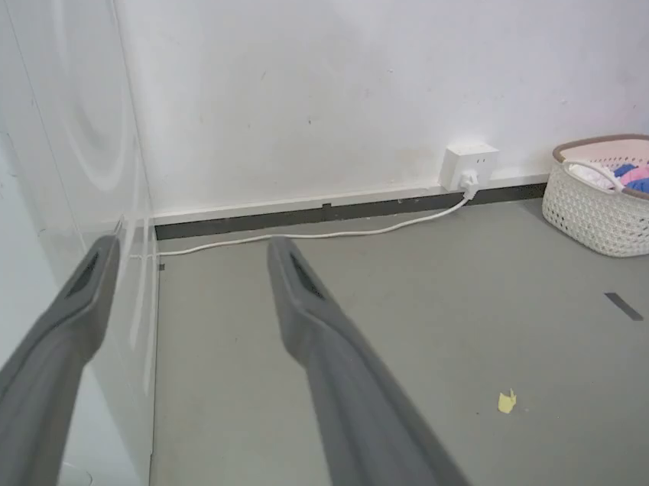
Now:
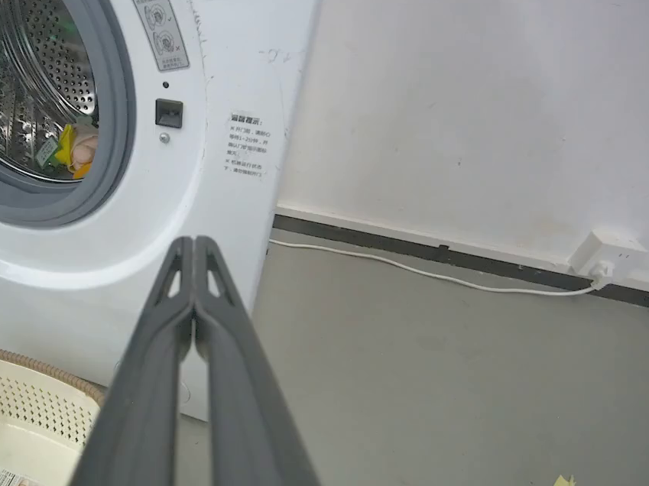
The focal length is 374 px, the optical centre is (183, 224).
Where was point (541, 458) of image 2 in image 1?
[479, 383]
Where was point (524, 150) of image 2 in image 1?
[360, 91]
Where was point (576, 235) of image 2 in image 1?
[435, 156]
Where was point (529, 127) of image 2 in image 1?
[356, 68]
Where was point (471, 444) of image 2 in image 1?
[410, 395]
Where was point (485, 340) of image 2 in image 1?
[391, 282]
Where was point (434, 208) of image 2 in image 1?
[304, 171]
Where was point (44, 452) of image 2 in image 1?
out of view
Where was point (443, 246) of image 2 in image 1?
[326, 204]
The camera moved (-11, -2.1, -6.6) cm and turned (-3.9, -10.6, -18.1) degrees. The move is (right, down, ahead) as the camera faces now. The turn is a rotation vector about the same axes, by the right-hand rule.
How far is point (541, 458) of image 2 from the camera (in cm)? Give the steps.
In image 1: (479, 383)
Lens distortion: too large to triangulate
Depth by eye ≈ 52.6 cm
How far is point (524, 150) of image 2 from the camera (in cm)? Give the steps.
In image 1: (360, 91)
Lens distortion: too large to triangulate
Depth by eye ≈ 66.9 cm
